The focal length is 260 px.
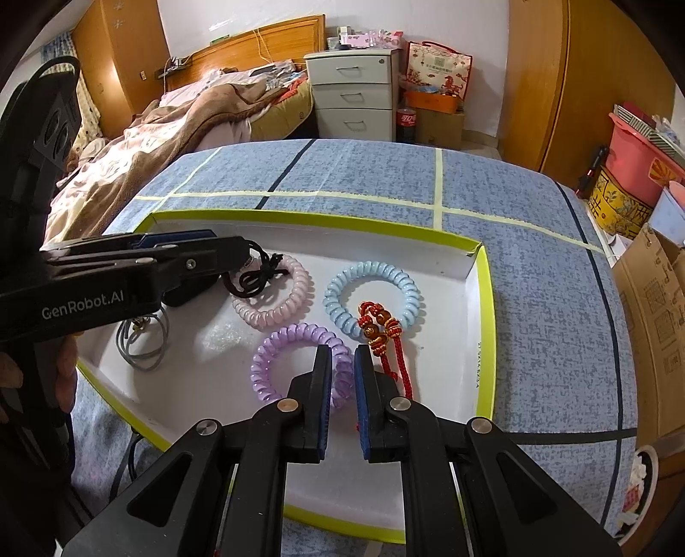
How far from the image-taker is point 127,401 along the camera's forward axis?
0.12 meters

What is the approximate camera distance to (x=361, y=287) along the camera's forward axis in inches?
6.25

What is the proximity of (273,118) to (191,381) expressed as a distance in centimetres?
106.9

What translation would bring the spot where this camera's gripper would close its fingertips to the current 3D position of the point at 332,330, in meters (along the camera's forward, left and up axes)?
(0.015, 0.006, 0.013)

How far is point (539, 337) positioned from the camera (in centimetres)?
12.7

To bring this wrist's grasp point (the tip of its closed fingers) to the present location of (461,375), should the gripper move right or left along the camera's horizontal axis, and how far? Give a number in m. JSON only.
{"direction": "right", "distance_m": 0.062}

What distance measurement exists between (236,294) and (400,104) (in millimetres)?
1436

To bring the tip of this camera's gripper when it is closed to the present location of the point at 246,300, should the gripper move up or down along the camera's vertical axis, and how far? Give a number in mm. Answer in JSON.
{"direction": "up", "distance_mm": 28}

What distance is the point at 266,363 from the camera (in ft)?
0.44

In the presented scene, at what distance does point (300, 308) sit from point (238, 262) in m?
0.04

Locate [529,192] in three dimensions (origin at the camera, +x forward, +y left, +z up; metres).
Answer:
(0.208, -0.195, 0.098)

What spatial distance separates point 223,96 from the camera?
688 millimetres

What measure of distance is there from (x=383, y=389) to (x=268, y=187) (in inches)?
8.86

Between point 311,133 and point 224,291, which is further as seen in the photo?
point 311,133

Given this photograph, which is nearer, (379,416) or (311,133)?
(379,416)

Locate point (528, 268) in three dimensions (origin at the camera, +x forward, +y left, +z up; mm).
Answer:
(157, -137, 14)

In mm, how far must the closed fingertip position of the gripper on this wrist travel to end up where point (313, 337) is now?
21

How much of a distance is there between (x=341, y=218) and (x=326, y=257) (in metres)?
0.03

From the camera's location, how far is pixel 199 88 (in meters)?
1.17

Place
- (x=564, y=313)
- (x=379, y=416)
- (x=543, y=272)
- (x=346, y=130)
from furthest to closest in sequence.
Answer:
(x=346, y=130)
(x=543, y=272)
(x=564, y=313)
(x=379, y=416)

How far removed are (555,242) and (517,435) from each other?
164 millimetres

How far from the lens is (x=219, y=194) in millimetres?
251

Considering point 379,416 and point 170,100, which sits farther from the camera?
point 170,100

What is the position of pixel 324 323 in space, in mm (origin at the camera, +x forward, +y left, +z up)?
(148, 9, -20)

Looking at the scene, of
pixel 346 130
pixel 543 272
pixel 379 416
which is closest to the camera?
pixel 379 416

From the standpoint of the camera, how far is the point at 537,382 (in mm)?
112

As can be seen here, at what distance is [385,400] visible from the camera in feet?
0.26
